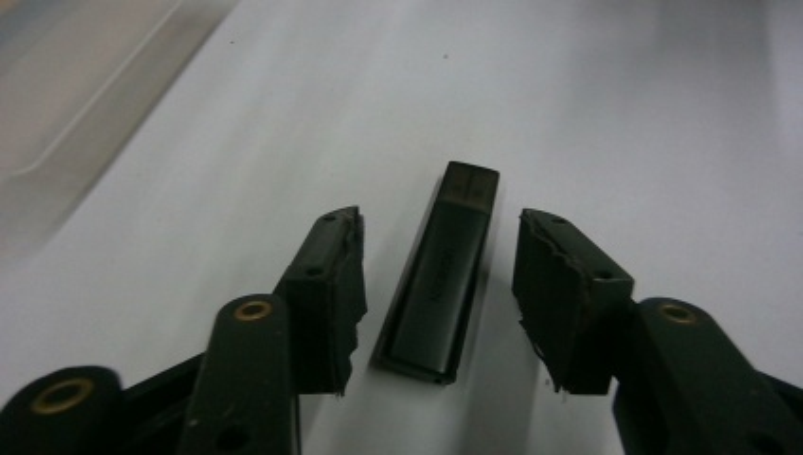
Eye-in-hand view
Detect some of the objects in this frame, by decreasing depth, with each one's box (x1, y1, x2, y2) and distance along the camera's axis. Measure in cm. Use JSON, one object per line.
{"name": "clear plastic container", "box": [0, 0, 237, 269], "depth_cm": 15.5}
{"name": "black usb flash drive", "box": [375, 161, 500, 383], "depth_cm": 9.6}

